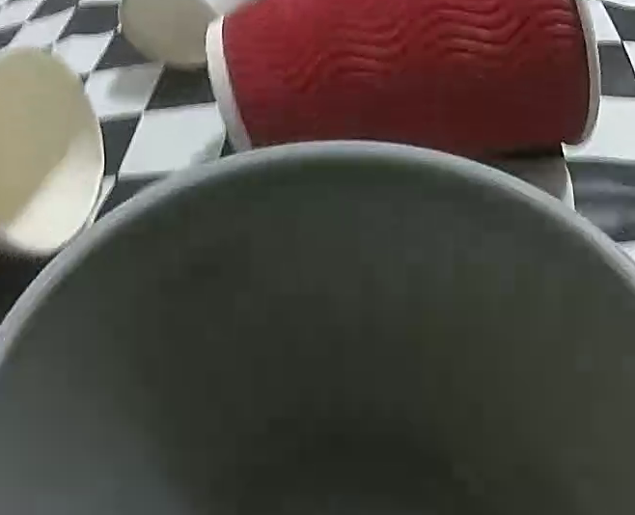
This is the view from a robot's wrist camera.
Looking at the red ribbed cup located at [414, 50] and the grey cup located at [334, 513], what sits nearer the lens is the grey cup.
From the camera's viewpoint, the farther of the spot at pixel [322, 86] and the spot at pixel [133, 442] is the spot at pixel [322, 86].
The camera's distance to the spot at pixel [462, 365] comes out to 8.6 cm.
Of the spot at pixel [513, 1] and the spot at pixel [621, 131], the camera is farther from the spot at pixel [621, 131].
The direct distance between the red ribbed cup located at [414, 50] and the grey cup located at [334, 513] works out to 11.3 cm.
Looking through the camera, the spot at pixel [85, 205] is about 20.4 cm away.
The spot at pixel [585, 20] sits 13.7 cm from the camera.
